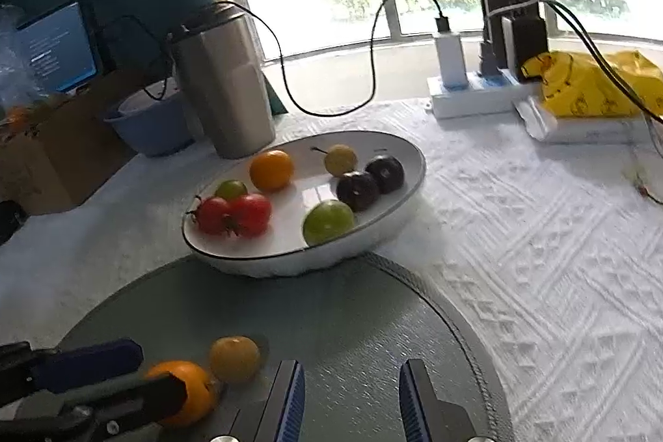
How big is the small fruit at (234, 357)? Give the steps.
Real size ≈ 2.4 cm
Edge pixels: (231, 336), (238, 385)
Size in pixels = √((238 - 231)² + (385 - 336)²) = 49 px
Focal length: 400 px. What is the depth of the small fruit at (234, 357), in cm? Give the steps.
Distance = focal length · real size / size in pixels = 400 · 2.4 / 49 = 19.6 cm
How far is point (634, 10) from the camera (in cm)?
125.0
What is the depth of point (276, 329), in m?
0.217
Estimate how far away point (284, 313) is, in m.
0.224
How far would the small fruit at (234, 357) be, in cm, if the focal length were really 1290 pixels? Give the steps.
Distance = focal length · real size / size in pixels = 1290 · 2.4 / 49 = 63.2 cm
